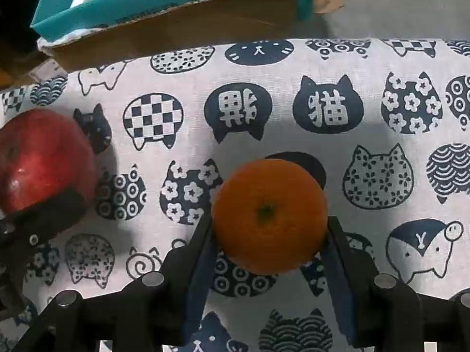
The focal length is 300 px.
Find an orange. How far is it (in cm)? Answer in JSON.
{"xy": [268, 213], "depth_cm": 9.6}
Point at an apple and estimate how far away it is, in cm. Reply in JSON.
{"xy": [42, 152], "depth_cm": 11.7}
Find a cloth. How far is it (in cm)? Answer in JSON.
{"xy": [443, 152], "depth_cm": 15.6}
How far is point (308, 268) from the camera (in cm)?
15.4
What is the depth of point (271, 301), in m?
0.150
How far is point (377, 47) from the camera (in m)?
0.166
